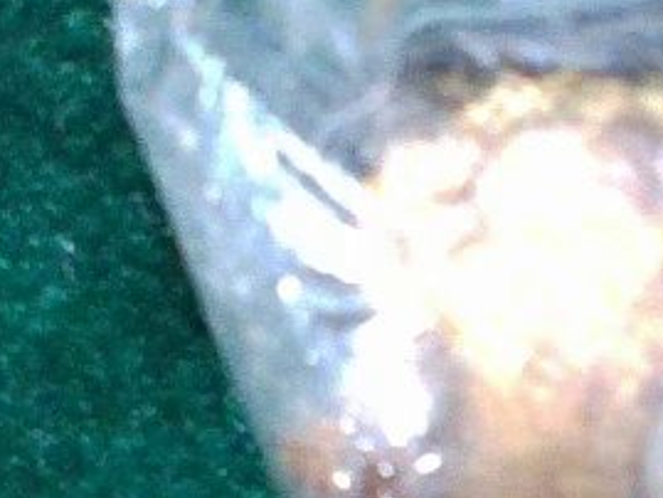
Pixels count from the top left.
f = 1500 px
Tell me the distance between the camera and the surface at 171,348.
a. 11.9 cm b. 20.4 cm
a
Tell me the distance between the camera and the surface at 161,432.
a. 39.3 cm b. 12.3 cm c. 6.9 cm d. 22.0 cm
b
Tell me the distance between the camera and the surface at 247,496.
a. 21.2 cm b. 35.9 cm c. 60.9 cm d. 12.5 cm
d
